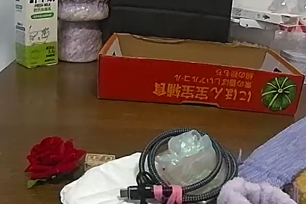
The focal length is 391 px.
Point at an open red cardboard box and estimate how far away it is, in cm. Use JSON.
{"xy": [198, 84], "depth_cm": 60.0}
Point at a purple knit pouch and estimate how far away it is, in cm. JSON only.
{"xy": [303, 138], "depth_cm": 37.7}
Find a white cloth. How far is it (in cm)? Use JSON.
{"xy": [104, 193], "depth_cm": 34.3}
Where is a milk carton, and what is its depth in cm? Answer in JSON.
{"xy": [37, 21], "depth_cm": 71.5}
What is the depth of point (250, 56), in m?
0.810
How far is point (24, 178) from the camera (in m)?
0.376
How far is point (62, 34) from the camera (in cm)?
78.7
